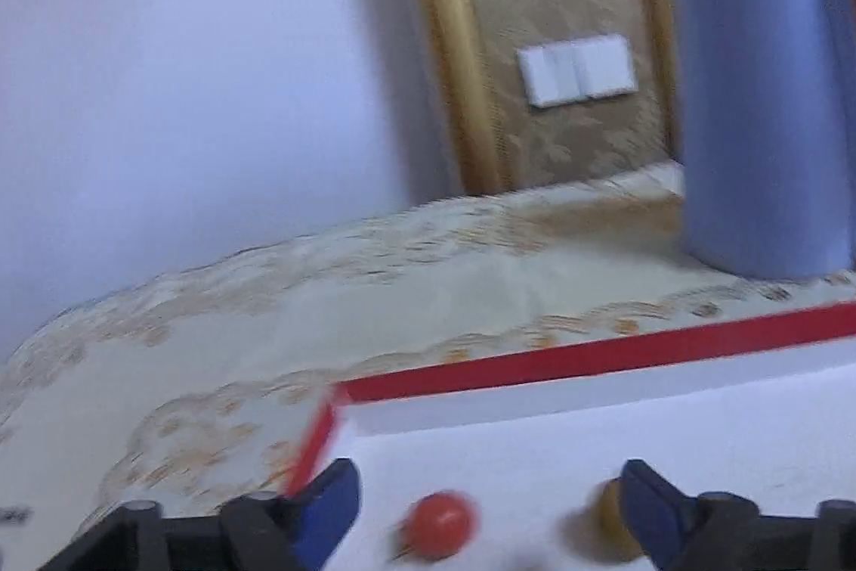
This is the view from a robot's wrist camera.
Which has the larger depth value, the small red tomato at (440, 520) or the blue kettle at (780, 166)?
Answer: The blue kettle.
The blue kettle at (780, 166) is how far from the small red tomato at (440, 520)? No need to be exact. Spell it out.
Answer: Twenty-eight centimetres.
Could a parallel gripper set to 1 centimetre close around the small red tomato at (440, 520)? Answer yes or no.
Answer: No.
